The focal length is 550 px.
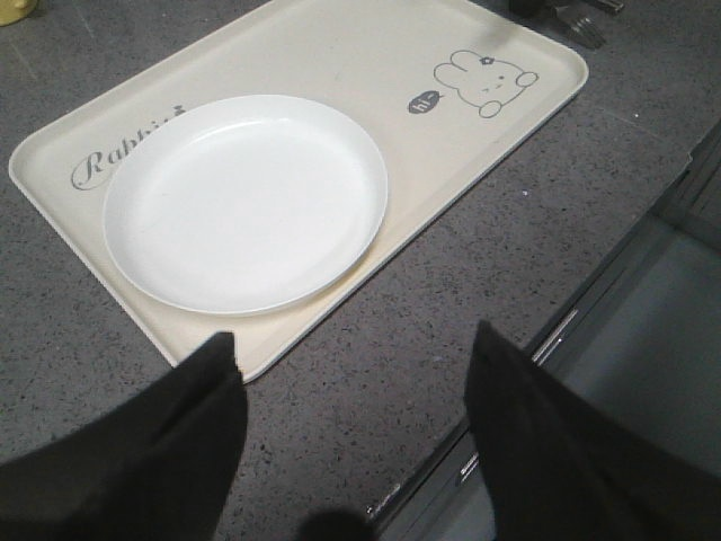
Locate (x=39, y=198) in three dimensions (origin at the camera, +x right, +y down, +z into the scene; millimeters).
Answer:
(-222, -32, 385)

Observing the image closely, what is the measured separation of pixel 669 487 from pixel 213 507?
0.072 meters

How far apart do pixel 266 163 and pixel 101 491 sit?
1.131 ft

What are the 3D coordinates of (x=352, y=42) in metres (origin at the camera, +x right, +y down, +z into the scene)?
(-0.008, -0.175, 0.477)

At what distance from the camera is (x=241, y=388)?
0.108 meters

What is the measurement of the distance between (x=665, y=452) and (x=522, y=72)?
41.2 centimetres

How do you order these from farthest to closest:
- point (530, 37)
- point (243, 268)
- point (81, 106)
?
point (530, 37), point (81, 106), point (243, 268)

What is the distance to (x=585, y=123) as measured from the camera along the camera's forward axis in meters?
0.408

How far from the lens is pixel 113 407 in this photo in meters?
0.302

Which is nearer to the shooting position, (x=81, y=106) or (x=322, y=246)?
(x=322, y=246)

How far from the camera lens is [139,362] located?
0.316 meters

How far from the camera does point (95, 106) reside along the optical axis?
0.430m

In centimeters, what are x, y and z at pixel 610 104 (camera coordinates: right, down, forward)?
(18.7, -10.6, 41.9)

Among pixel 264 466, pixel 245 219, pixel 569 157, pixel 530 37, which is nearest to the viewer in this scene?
pixel 264 466

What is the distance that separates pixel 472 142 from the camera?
401 millimetres

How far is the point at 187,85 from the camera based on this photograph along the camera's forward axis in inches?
17.83

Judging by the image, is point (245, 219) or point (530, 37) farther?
point (530, 37)

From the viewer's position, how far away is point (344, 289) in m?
0.331

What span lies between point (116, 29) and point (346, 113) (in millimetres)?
246

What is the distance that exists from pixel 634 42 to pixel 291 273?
346 mm

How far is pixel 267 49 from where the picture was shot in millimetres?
477

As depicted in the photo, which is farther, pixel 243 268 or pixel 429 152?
pixel 429 152

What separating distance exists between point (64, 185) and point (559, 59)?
387mm
